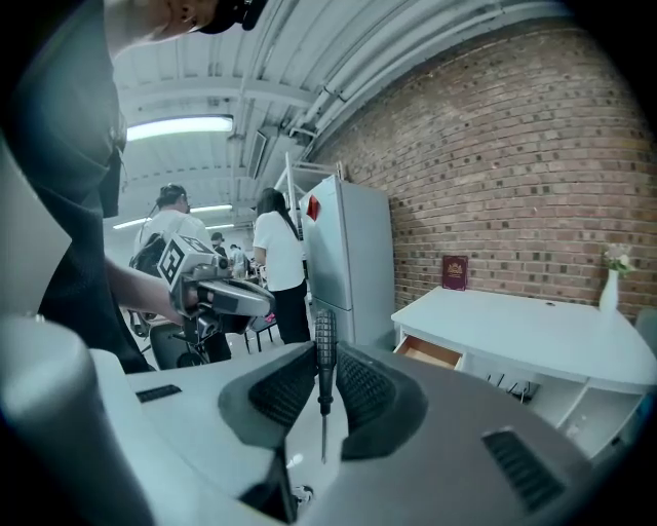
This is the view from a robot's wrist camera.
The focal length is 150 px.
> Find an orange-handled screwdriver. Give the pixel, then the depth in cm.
No orange-handled screwdriver in view, so I can't say.
